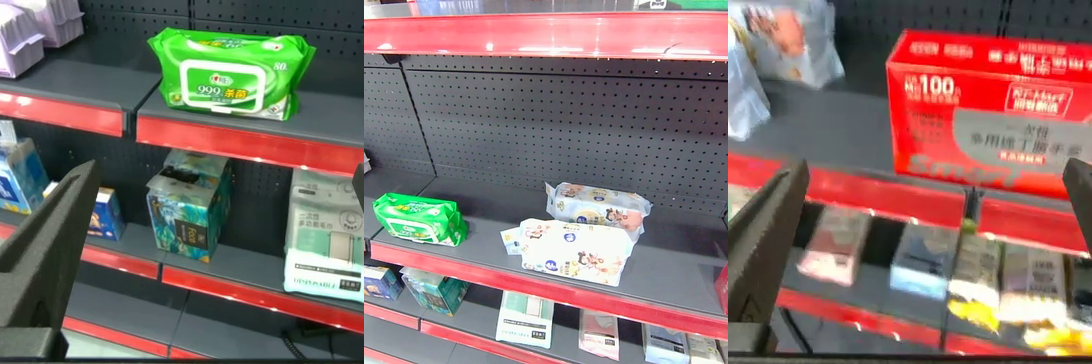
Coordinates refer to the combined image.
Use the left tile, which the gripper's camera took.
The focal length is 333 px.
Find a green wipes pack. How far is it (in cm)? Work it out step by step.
Pixel: (229, 73)
Edges: (161, 70), (301, 78)
Apparent span = sqrt((301 - 161)^2 + (78 - 70)^2) = 140 px
Actual span ≈ 18.9 cm
Depth = focal length * actual span / apparent span = 333 * 18.9 / 140 = 45.0 cm
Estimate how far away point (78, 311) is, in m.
0.98
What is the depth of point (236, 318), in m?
1.01
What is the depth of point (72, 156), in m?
0.89
